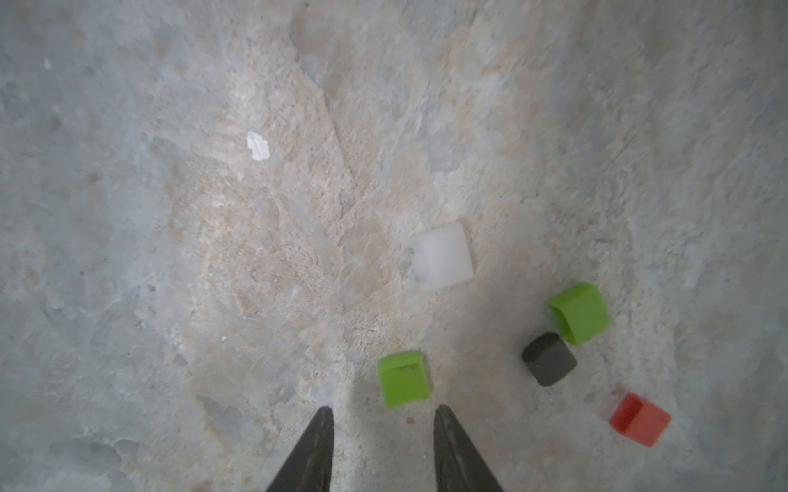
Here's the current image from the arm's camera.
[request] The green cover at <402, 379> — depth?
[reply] 10.9 centimeters
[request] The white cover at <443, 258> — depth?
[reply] 10.3 centimeters
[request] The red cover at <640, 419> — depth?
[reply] 12.1 centimeters
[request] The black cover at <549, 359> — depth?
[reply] 11.3 centimeters
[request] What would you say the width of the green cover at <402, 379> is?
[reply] 1.8 centimeters
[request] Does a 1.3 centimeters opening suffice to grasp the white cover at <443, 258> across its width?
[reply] no
